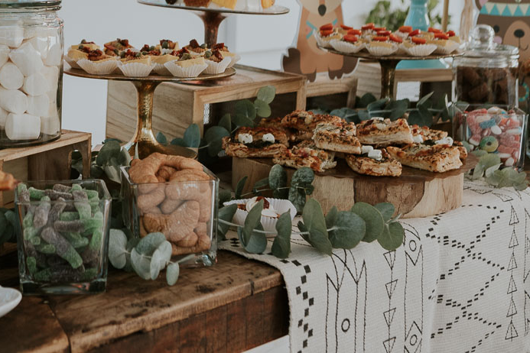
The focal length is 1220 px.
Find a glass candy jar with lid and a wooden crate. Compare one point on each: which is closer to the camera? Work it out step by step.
Glass candy jar with lid: at (4, 63), depth: about 160.6 cm
Wooden crate: at (199, 100), depth: about 196.2 cm
Compare the depths: 160.6 < 196.2
Closer to the camera: glass candy jar with lid
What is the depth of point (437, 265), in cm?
172.6
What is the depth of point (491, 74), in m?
2.106
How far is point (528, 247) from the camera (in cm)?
187.9
